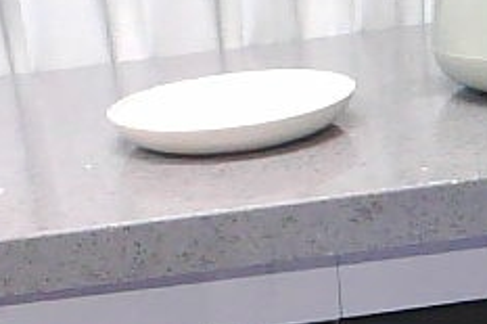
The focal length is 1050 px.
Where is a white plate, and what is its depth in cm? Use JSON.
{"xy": [237, 105], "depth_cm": 86.7}
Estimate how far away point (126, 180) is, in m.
0.734
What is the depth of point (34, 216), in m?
0.682
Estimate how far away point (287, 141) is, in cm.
77.7
